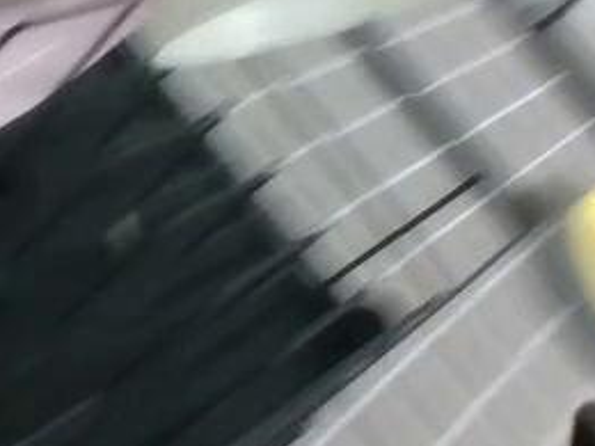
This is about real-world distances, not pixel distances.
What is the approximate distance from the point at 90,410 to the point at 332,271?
20.1cm

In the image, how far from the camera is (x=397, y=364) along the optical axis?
0.661 m

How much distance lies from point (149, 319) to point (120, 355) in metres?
0.027

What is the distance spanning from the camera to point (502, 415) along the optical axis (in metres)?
0.689

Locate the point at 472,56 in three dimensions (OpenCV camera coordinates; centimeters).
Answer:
(11.5, -11.1, 92.8)

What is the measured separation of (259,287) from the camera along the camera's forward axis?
1.989 feet

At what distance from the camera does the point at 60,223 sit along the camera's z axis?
1.805 feet

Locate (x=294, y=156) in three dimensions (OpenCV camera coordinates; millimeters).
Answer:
(-2, -34, 711)

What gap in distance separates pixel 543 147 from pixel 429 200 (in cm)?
15.8

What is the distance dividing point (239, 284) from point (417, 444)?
113 mm

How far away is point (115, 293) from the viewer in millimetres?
547

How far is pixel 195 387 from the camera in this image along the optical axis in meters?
0.543

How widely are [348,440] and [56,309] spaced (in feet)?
0.504

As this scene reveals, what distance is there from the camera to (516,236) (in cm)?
80.6

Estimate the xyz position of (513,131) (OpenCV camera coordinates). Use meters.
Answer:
(0.136, -0.059, 0.896)

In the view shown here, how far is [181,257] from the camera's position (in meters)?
0.587

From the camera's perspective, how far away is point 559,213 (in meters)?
0.838

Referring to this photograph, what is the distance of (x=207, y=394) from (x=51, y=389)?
0.073 m
